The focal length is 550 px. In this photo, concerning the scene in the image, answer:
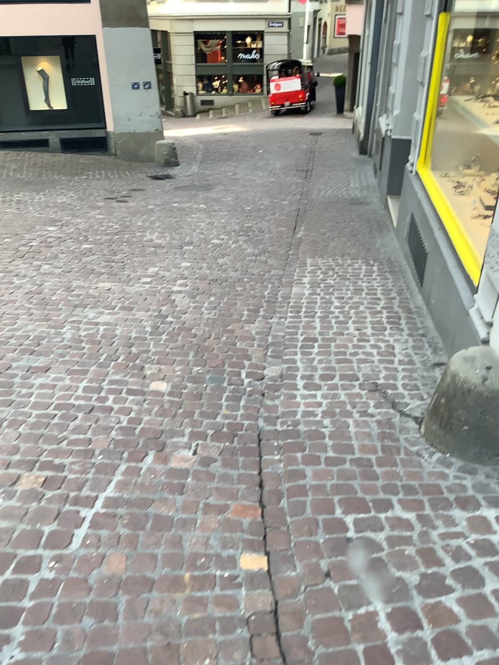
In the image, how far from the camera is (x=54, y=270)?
193 inches

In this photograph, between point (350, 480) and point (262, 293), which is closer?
point (350, 480)

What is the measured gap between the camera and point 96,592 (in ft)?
5.83

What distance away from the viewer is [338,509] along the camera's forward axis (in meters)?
2.15

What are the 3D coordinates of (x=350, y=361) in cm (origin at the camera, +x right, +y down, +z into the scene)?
(62, 22, 336)

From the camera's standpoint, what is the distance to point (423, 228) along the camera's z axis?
4504 millimetres

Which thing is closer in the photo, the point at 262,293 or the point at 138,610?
the point at 138,610

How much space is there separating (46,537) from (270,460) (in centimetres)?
97

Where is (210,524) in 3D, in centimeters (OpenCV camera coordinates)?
(-14, 75, 208)

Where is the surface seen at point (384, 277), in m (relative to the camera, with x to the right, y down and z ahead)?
(1.17, -0.41, 4.74)

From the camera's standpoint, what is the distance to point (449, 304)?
3377 millimetres

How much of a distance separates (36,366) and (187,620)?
1992 mm

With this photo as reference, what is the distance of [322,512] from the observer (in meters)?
2.14

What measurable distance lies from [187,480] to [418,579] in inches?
38.4

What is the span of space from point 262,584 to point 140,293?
2981mm

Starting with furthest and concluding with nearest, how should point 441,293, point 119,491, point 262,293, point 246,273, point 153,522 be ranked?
point 246,273, point 262,293, point 441,293, point 119,491, point 153,522

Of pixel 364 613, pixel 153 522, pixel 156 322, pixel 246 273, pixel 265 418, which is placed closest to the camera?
pixel 364 613

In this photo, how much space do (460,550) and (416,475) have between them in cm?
42

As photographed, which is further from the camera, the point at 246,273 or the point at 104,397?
the point at 246,273

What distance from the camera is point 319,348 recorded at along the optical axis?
354 cm

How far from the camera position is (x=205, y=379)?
3.16 m

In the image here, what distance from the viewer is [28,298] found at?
4.26m

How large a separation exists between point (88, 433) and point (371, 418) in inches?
54.2
